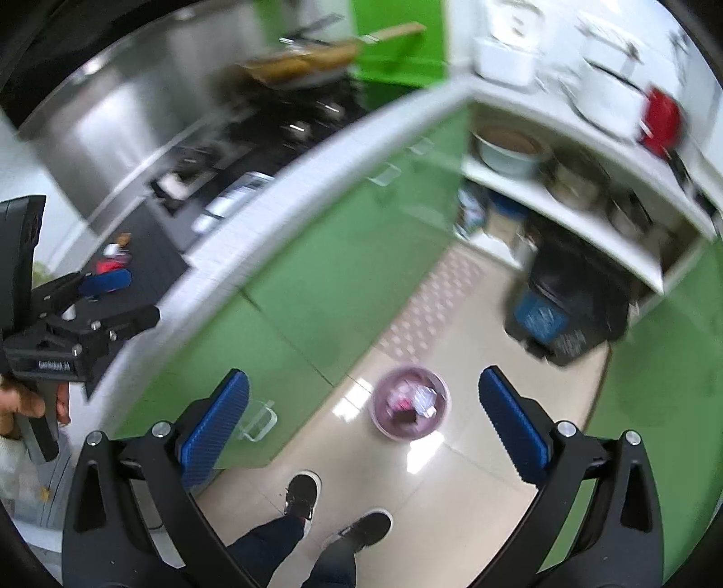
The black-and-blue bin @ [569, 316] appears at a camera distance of 669 millimetres.
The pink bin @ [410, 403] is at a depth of 828 millimetres.
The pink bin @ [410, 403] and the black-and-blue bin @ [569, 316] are 574 millimetres apart.
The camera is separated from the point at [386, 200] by 576 millimetres.
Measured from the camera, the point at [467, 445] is 820 millimetres away.
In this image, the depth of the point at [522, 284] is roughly 1124 millimetres.
